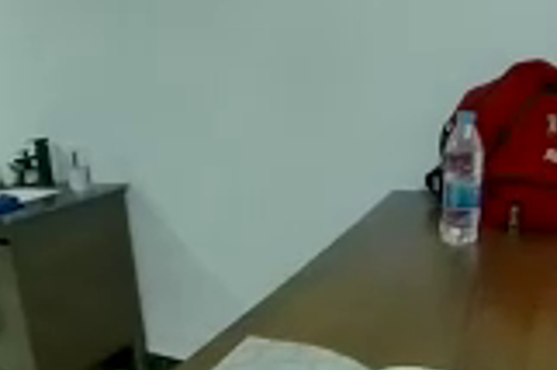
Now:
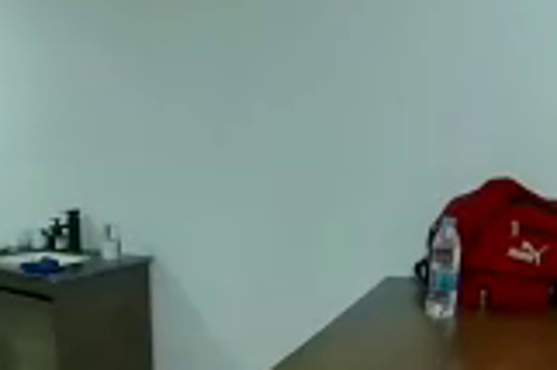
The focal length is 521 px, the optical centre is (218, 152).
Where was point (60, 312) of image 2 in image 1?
[21, 256]
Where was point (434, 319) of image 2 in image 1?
[451, 246]
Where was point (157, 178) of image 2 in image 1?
[124, 93]
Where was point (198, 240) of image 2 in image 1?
[177, 166]
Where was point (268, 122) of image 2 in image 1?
[241, 15]
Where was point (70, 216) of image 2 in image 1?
[39, 145]
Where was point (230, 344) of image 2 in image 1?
[216, 272]
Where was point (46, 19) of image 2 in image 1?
out of view
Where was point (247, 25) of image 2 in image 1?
out of view
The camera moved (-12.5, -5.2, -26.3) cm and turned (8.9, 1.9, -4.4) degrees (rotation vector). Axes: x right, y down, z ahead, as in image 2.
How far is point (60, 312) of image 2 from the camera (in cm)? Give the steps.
In image 1: (21, 256)
Lens distortion: too large to triangulate
Depth by eye ≈ 158.6 cm
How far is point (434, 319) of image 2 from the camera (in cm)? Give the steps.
In image 1: (451, 246)
Lens distortion: too large to triangulate
Depth by eye ≈ 104.0 cm
